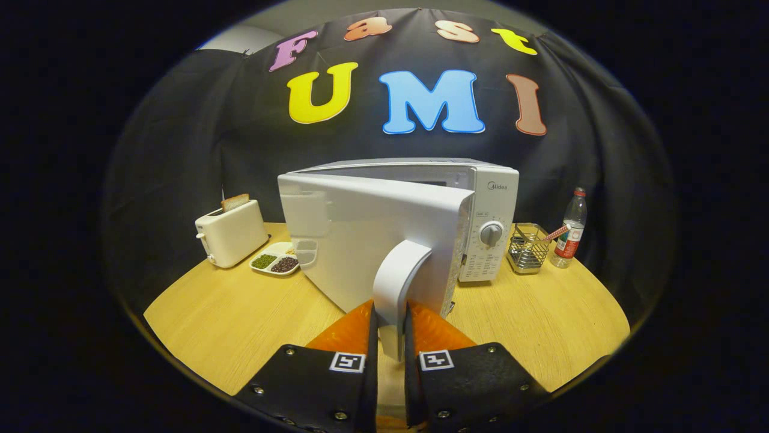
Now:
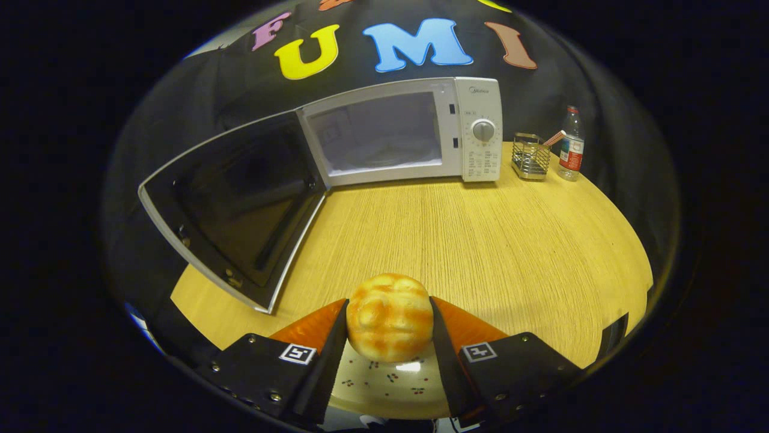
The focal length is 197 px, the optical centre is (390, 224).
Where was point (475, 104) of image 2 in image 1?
[489, 204]
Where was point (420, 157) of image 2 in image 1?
hidden
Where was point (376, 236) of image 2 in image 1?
hidden
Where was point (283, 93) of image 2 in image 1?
[286, 133]
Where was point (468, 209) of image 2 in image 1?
[462, 311]
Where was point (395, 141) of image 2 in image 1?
hidden
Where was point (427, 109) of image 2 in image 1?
hidden
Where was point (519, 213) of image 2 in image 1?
[511, 314]
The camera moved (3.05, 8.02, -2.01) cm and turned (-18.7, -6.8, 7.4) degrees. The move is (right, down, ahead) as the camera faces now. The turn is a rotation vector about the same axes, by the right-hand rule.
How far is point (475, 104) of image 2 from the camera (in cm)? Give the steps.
Match in image 1: (489, 204)
Lens distortion: too large to triangulate
Estimated depth ≈ 23.1 cm
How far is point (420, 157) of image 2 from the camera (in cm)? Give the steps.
Match in image 1: hidden, so can't triangulate
Estimated depth ≈ 37.6 cm
